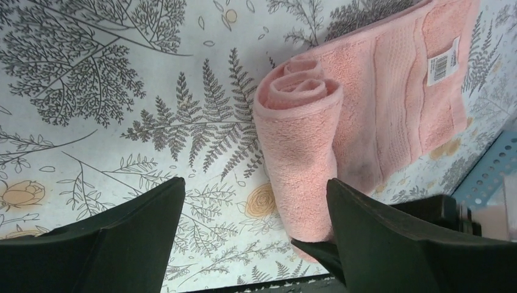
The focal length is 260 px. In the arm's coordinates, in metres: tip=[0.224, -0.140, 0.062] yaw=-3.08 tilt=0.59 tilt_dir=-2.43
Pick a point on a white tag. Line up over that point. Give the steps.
White tag: pixel (442, 64)
Spot straight below the gripper: (218, 138)
Error right in the picture ≈ 0.228 m
Error up in the picture ≈ 0.037 m
Picture right, in the arm's axes = (cos(yaw), sin(yaw)) = (cos(-3.08), sin(-3.08)) = (-0.998, -0.062)
Picture up, in the arm's axes = (-sin(yaw), cos(yaw)) = (0.062, -0.998)
Move = error right * picture right + error up * picture up = 0.228 * (-0.998, -0.062) + 0.037 * (0.062, -0.998) = (-0.225, -0.051) m
Goal = tip + move = (0.224, -0.140) + (-0.225, -0.051) = (-0.001, -0.191) m
Length of the move = sqrt((-0.225)^2 + (-0.051)^2) = 0.231 m
Already lined up (within 0.02 m)? 0.231 >= 0.02, so no
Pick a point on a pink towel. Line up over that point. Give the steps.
Pink towel: pixel (352, 115)
Spot straight below the gripper: (218, 138)
Error right in the picture ≈ 0.117 m
Error up in the picture ≈ 0.003 m
Picture right, in the arm's axes = (cos(yaw), sin(yaw)) = (cos(-3.08), sin(-3.08)) = (-0.998, -0.062)
Picture up, in the arm's axes = (-sin(yaw), cos(yaw)) = (0.062, -0.998)
Move = error right * picture right + error up * picture up = 0.117 * (-0.998, -0.062) + 0.003 * (0.062, -0.998) = (-0.117, -0.010) m
Goal = tip + move = (0.224, -0.140) + (-0.117, -0.010) = (0.107, -0.150) m
Length of the move = sqrt((-0.117)^2 + (-0.010)^2) = 0.117 m
Already lined up (within 0.02 m)? 0.117 >= 0.02, so no
